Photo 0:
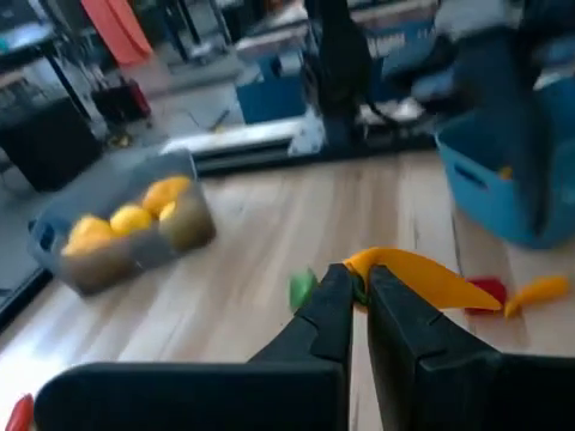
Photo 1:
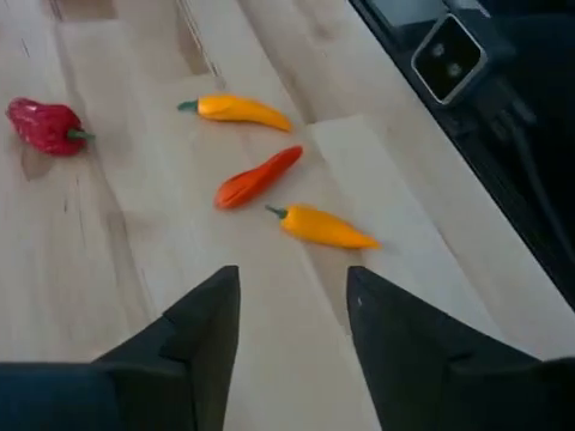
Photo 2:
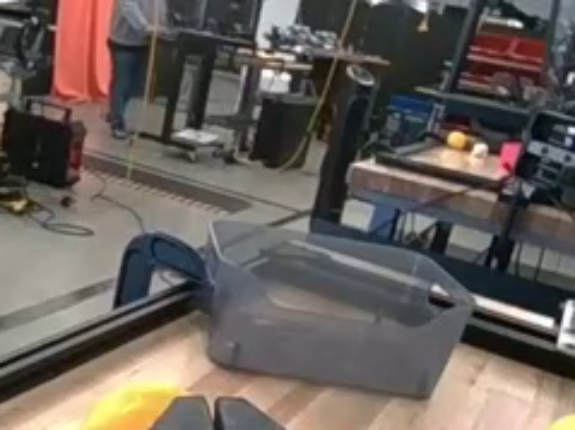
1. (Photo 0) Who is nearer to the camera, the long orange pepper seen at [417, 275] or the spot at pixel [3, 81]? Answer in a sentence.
The long orange pepper seen at [417, 275] is closer to the camera.
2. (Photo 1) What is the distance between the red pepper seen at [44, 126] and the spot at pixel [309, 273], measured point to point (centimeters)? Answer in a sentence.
The distance is about 15.4 centimetres.
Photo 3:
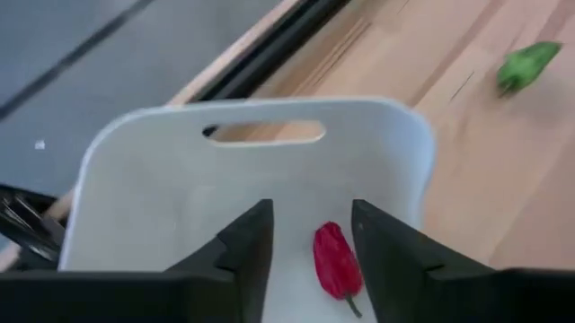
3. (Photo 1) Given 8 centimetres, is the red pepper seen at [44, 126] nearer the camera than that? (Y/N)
N
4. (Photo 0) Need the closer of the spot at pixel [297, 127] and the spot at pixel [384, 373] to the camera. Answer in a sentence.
The spot at pixel [384, 373] sits closer.
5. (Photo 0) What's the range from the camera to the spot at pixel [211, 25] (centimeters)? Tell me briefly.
Looks like 581.6 centimetres.
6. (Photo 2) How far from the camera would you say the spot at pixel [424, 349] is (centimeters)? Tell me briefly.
Close to 60.2 centimetres.
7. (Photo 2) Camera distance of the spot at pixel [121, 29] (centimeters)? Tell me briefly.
Looks like 524.6 centimetres.
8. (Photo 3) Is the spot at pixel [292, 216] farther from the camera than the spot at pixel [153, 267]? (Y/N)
Y
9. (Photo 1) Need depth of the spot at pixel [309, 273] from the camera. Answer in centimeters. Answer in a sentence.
I'd say 20.1 centimetres.
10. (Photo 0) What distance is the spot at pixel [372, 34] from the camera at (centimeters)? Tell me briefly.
Somewhere near 135.5 centimetres.
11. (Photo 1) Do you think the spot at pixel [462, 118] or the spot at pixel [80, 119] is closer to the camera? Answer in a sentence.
The closer one is the spot at pixel [80, 119].
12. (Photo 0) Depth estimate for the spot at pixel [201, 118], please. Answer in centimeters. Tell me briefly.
Depth: 381.7 centimetres.
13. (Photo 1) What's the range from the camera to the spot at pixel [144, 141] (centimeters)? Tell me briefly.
21.6 centimetres from the camera.
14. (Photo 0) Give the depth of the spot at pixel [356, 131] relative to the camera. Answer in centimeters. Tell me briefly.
Around 54.3 centimetres.
